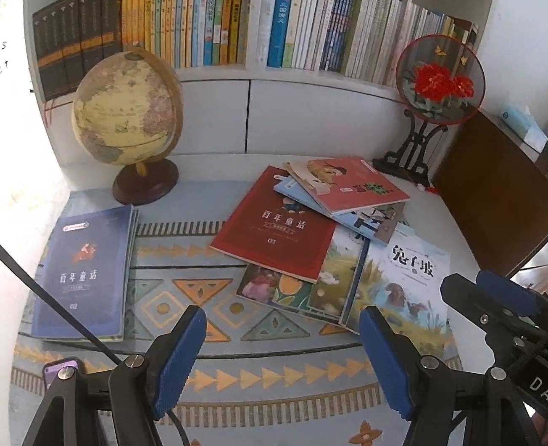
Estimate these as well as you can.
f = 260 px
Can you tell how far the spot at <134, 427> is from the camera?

around 4.3 centimeters

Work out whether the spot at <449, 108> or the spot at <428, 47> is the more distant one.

the spot at <449, 108>

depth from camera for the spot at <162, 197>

around 44.3 centimeters

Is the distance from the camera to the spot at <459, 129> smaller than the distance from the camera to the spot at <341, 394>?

no

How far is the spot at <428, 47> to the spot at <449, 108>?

around 14.3 centimeters

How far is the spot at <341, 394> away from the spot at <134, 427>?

around 28.6 centimeters

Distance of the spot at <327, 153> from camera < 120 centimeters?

yes

